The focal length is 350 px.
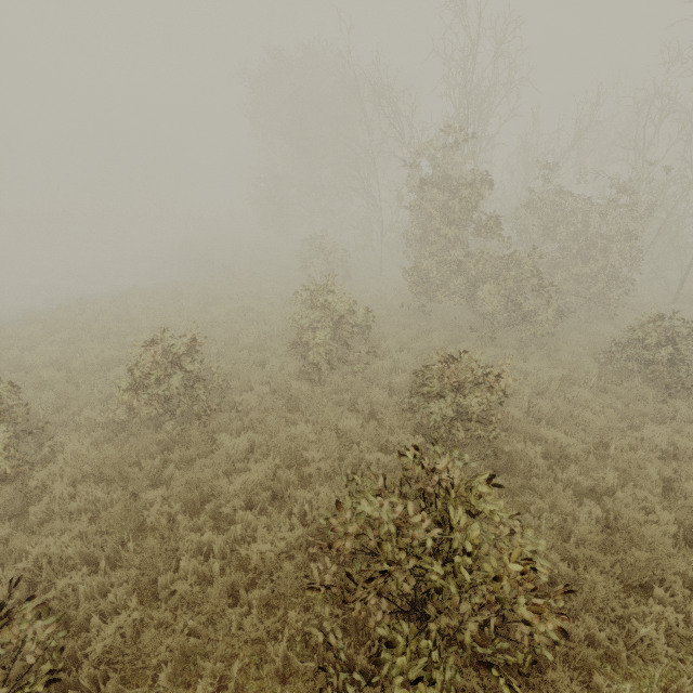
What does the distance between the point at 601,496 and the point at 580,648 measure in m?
2.94

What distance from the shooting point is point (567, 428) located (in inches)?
284

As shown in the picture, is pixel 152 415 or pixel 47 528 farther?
pixel 152 415

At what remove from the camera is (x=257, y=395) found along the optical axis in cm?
855

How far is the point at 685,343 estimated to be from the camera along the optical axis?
27.9 ft

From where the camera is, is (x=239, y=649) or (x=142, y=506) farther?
(x=142, y=506)

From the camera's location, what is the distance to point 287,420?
800cm

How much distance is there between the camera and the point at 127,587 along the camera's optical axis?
436cm

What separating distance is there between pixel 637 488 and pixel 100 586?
8.20m

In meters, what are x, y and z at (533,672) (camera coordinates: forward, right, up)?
(3.83, 2.06, -3.61)

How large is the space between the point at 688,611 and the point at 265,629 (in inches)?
198

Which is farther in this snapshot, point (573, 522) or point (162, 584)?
point (573, 522)

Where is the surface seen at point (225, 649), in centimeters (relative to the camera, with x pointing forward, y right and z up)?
(401, -140, -350)

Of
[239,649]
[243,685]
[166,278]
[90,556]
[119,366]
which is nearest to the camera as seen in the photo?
[243,685]

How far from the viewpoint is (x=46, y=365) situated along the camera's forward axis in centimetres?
1005

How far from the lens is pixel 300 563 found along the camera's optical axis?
4746mm

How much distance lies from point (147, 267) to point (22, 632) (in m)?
25.1

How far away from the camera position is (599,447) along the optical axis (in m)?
6.91

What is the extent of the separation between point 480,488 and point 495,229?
31.9ft

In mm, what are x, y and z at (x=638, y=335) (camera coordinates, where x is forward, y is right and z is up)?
(8938, 7527, 293)

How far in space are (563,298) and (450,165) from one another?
6.98m

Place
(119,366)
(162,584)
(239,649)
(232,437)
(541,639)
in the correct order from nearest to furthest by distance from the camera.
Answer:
(541,639) < (239,649) < (162,584) < (232,437) < (119,366)
